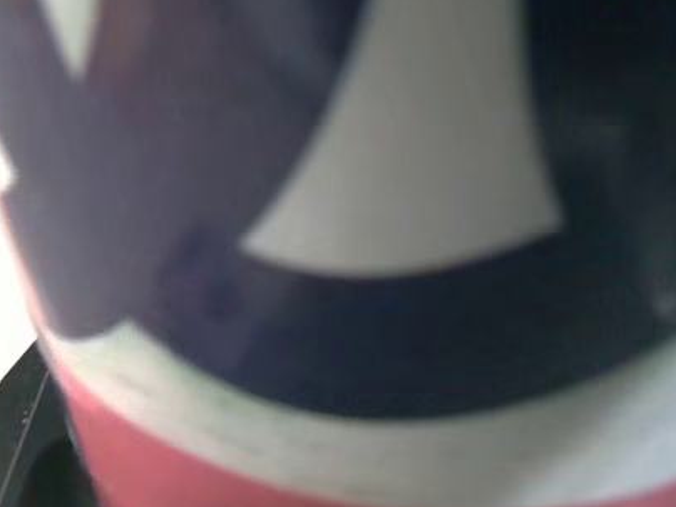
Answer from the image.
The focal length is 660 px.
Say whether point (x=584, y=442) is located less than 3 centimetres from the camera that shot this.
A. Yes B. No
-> B. No
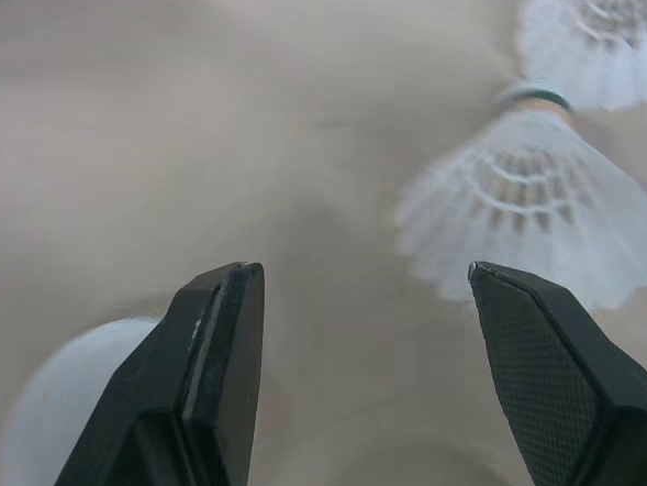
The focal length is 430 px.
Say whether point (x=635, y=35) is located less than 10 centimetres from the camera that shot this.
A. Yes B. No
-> B. No
